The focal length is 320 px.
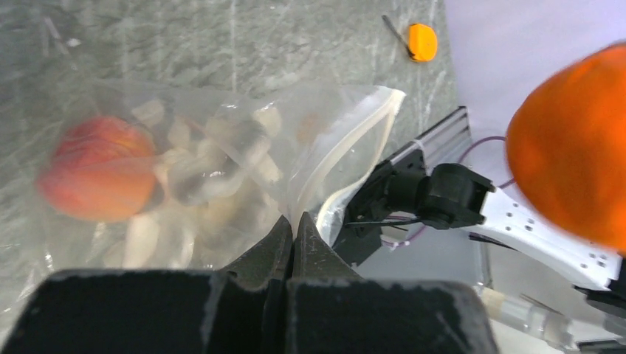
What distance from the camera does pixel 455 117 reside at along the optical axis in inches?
25.65

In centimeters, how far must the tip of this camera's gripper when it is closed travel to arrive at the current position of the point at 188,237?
21.9

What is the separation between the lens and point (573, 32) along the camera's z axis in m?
0.49

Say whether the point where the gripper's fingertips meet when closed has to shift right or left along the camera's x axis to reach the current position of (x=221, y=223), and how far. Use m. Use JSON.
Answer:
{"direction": "left", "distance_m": 0.090}

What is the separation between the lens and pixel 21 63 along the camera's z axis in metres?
0.24

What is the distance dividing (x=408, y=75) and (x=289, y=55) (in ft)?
0.81

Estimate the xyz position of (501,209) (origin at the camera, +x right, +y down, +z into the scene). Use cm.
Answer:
(24.8, 4.0, 41.4)

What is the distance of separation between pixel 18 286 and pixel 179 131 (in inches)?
7.03

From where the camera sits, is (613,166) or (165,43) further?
(165,43)

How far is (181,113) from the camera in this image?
1.031 ft

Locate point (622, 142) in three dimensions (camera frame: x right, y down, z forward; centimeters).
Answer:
(9.8, -1.2, 10.0)

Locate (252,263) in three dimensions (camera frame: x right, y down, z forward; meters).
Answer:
(-0.016, 0.022, 0.084)

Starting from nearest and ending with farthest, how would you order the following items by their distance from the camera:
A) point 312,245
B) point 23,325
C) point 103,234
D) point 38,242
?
point 23,325, point 312,245, point 38,242, point 103,234

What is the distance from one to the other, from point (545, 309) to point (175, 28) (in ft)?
2.84

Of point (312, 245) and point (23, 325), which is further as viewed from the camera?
point (312, 245)

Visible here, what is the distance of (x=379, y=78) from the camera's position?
0.49 m

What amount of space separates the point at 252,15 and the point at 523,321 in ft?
2.63

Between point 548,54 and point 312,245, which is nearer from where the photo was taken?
point 312,245

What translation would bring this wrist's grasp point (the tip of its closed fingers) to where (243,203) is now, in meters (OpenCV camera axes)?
(-0.065, 0.008, 0.181)

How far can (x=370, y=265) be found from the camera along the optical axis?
52.5 centimetres

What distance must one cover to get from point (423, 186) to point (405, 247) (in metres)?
0.17

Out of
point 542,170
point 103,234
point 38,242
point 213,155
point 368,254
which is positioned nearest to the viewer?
point 542,170

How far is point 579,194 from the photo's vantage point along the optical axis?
11.5 centimetres

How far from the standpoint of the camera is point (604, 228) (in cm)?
11.4

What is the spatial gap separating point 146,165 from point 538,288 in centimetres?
92.6

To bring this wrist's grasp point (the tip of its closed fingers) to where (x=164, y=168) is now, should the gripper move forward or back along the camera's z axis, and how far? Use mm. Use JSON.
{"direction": "forward", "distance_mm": 160}

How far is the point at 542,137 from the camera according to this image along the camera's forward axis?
0.12 metres
